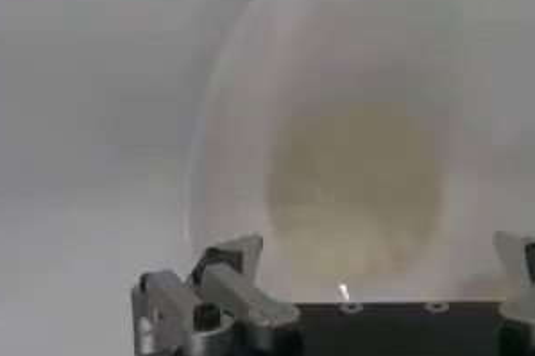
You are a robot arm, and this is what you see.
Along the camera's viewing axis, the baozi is 27.5 cm out.
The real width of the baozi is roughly 8.2 cm.
